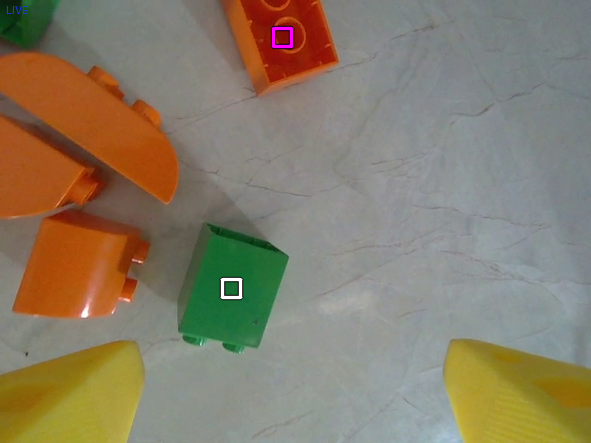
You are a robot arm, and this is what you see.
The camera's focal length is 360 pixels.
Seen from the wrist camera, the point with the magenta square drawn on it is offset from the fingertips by 0.004 meters to the left.
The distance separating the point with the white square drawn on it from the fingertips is 0.048 meters.
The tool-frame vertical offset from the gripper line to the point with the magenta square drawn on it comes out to 0.076 meters up.
